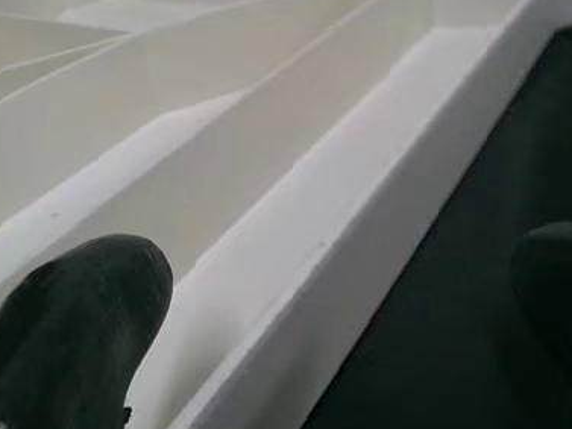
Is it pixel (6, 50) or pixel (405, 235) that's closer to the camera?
pixel (405, 235)
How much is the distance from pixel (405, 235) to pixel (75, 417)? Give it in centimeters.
10.2 centimeters
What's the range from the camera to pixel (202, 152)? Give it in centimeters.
16.2 centimeters
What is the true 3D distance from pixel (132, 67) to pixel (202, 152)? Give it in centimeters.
8.7 centimeters
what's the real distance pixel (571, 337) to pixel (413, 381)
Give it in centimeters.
5.4 centimeters
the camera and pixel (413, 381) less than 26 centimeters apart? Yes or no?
yes
